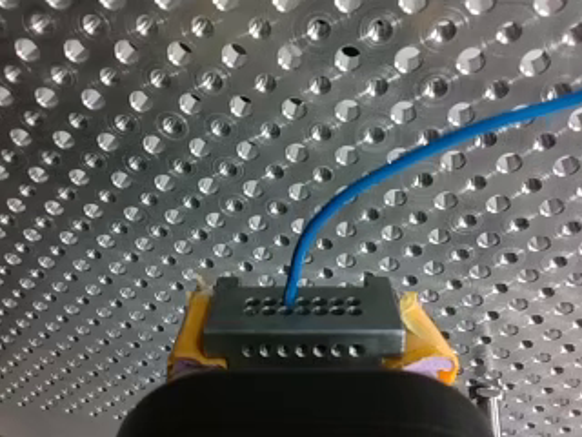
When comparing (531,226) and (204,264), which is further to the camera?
(204,264)

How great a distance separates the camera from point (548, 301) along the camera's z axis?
0.251 meters

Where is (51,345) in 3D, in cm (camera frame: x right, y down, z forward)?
(-15.5, 8.2, 35.5)

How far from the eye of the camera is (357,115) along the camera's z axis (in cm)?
20.3

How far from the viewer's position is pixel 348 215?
23.6 cm

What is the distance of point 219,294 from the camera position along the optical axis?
12.0 cm

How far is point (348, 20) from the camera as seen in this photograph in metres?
0.180

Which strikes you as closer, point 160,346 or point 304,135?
point 304,135

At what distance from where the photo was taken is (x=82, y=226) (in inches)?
10.68

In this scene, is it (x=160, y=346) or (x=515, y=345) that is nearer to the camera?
(x=515, y=345)

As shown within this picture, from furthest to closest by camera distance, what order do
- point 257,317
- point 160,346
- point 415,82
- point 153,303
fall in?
point 160,346 → point 153,303 → point 415,82 → point 257,317

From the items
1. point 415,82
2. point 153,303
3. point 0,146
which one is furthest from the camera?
point 153,303

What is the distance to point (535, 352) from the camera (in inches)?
10.90

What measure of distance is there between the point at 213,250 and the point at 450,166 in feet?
0.388

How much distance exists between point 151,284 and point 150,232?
40mm

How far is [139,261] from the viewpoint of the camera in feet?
0.922

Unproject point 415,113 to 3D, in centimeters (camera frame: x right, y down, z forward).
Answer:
(4.5, -3.8, 19.9)

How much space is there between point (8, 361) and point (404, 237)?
0.979 feet

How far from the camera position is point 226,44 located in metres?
0.193

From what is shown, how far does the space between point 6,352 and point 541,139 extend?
35.4cm

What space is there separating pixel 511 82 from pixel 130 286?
0.214m

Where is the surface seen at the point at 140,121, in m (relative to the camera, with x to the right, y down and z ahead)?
(-0.060, -0.039, 0.221)

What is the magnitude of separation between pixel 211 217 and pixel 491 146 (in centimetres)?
12.5
